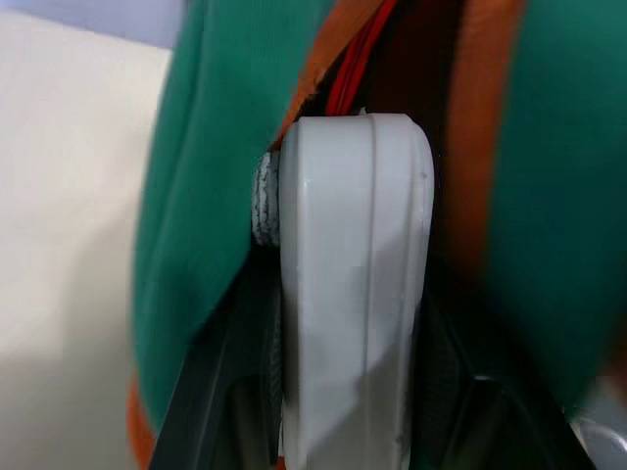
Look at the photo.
1. Range to the white box at [358, 293] (millimeters)? Digits only.
69
2. I want to know how far point [485, 69] is from the camera. Give it in millimeters. Digits only.
69
3. Under 30 millimeters from the camera, point [267, 132]? (Y/N)
N
4. What's the distance from my viewpoint to point [514, 127] (millimeters)? Digits only.
72
5. How far do you reckon the white box at [358, 293] is from point [288, 281] (millimeters)? Digits only.
13
